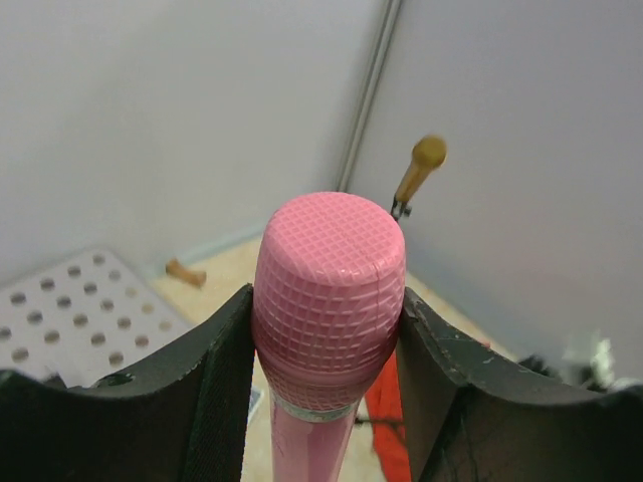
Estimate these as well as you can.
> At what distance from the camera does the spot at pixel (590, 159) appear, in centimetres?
71.4 centimetres
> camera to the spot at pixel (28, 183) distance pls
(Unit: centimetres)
60.6 centimetres
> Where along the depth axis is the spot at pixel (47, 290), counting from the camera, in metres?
0.669 metres
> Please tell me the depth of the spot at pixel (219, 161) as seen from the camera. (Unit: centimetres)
82.6 centimetres
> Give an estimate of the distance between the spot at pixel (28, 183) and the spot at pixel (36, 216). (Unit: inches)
2.3 inches
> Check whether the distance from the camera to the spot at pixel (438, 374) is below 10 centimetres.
Yes
